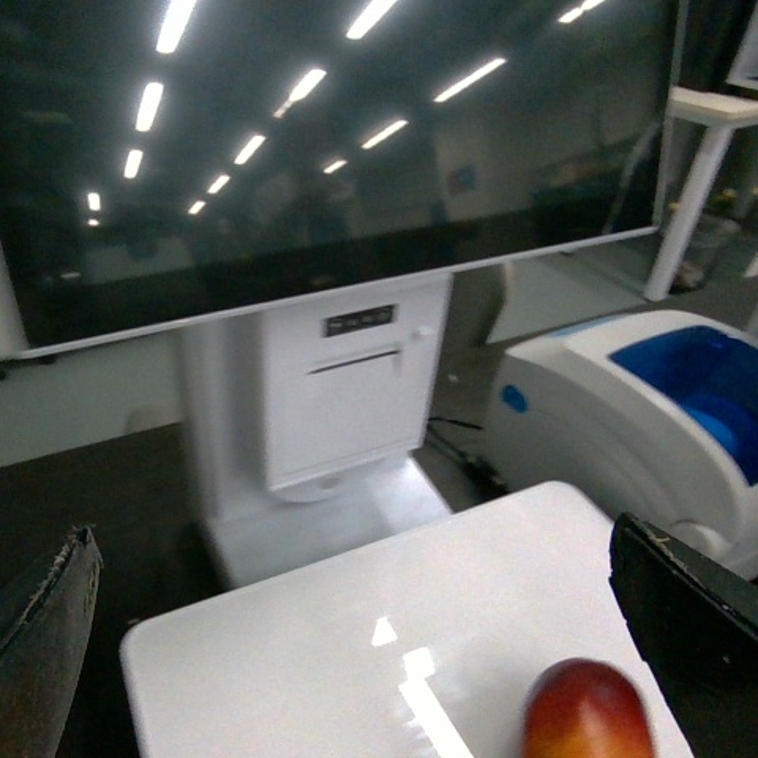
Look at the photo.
For the jaws to reach the mango at pixel (586, 716), they need to travel thirteen centimetres to the right, twenty-two centimetres down and ten centimetres forward.
